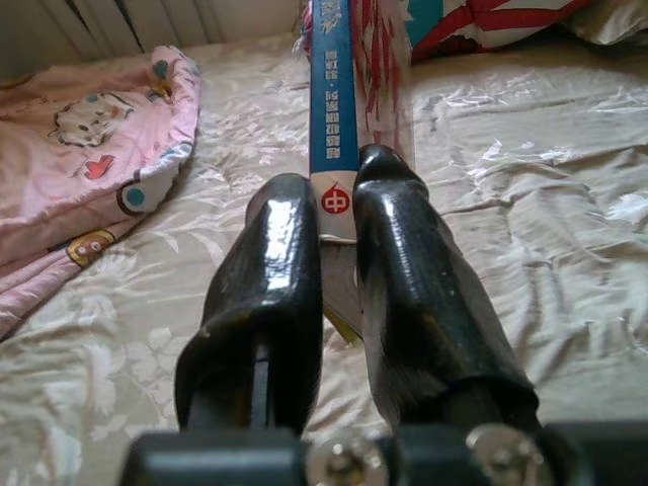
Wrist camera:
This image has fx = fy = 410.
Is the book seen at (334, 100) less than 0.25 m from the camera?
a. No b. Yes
b.
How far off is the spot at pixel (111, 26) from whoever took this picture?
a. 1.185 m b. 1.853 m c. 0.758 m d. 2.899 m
a.
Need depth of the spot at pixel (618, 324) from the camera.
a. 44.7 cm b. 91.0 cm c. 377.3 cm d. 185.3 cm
a.
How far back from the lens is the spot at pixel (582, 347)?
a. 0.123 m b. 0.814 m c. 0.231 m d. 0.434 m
d.
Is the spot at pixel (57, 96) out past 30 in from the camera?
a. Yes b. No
a.
